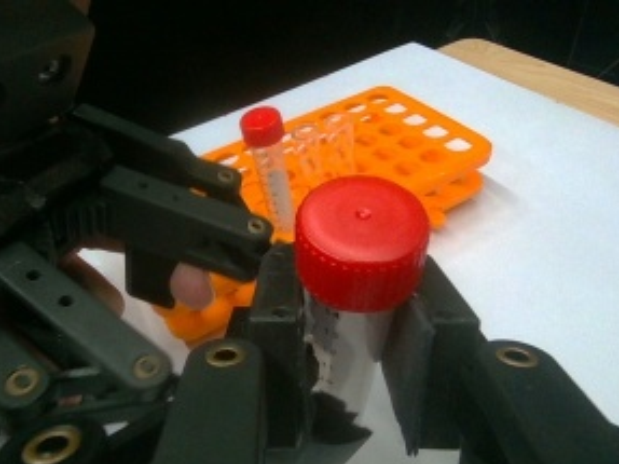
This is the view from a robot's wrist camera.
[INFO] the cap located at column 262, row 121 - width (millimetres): 21
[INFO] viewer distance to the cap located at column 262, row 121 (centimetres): 22.4
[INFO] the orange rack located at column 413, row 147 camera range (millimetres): 333
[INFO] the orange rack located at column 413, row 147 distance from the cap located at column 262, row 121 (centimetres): 14.9
